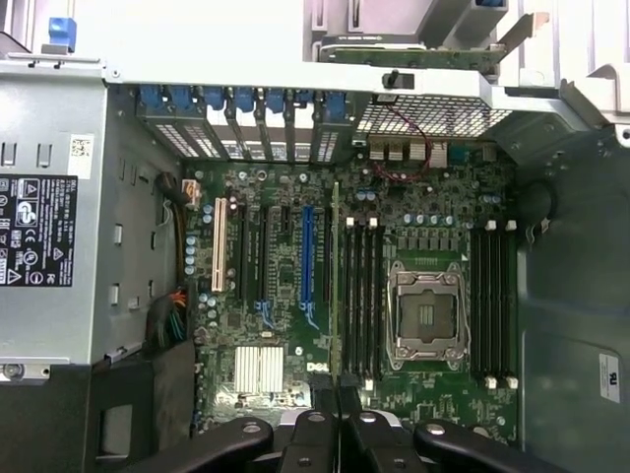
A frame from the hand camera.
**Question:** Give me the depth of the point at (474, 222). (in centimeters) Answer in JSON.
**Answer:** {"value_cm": 38.0}

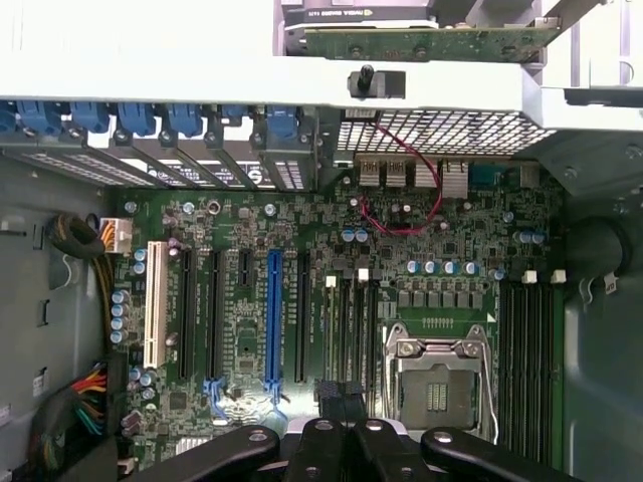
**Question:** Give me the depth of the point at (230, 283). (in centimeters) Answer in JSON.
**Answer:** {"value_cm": 28.5}

